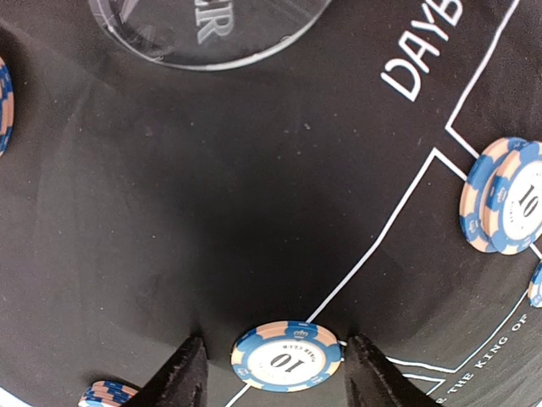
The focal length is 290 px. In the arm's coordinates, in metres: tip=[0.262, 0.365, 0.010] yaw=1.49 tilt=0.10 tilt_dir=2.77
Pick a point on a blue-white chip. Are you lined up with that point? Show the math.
Blue-white chip: pixel (286, 356)
Going straight down, the gripper lands at: (276, 350)
Offset right in the picture: about 0.004 m
Offset up in the picture: about -0.001 m
Picture right, in the arm's axes = (cos(yaw), sin(yaw)) = (cos(1.49), sin(1.49)) = (0.081, 0.997)
Picture up, in the arm's axes = (-sin(yaw), cos(yaw)) = (-0.997, 0.081)
Move = offset right * picture right + offset up * picture up = 0.004 * (0.081, 0.997) + (-0.001) * (-0.997, 0.081) = (0.001, 0.004) m
New position = tip + move = (0.262, 0.365) + (0.001, 0.004) = (0.263, 0.369) m
Distance to move = sqrt(0.001^2 + 0.004^2) = 0.004 m
Lined up (within 0.02 m)? 0.004 < 0.02, so yes
